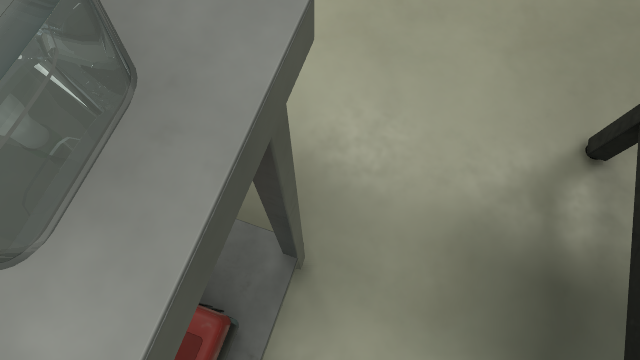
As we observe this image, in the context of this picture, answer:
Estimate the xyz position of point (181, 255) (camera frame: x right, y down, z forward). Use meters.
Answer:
(-0.065, 0.036, 0.185)

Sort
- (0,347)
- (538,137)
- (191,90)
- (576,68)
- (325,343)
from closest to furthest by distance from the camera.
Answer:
(0,347) → (191,90) → (325,343) → (538,137) → (576,68)

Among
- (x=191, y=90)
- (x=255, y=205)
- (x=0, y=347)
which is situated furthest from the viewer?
(x=255, y=205)

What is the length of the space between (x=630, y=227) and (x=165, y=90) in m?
1.279

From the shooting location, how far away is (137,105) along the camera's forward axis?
213 mm

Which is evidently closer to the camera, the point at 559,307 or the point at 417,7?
the point at 559,307

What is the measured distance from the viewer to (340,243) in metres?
1.045

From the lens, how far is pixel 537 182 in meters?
1.114

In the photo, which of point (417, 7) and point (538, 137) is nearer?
point (538, 137)

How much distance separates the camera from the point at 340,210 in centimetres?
107.7

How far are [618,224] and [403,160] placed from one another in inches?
23.87

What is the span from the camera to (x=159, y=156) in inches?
7.97

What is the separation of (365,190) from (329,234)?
16.2 cm

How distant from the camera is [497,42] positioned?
4.220 ft

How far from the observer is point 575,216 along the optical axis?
1081 millimetres

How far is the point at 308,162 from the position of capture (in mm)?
1126

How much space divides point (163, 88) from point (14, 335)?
13.5 centimetres

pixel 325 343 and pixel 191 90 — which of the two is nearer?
pixel 191 90

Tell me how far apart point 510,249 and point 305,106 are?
0.702 metres

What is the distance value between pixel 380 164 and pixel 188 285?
0.968 meters

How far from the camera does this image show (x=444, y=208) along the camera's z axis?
1.083 meters

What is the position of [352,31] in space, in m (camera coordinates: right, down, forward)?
(0.107, -0.490, 1.294)

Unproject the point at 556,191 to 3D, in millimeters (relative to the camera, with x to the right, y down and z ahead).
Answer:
(667, 32, 1106)
